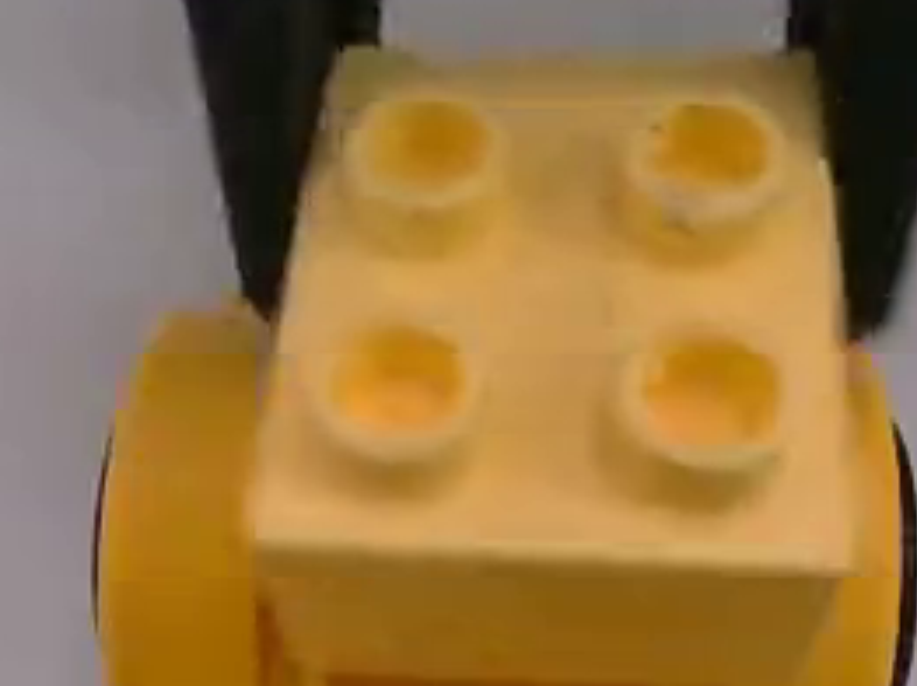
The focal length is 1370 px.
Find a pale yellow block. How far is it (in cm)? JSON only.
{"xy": [551, 467], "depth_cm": 7.4}
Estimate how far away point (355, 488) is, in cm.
7.4
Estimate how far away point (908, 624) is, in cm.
10.6
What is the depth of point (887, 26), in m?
0.078
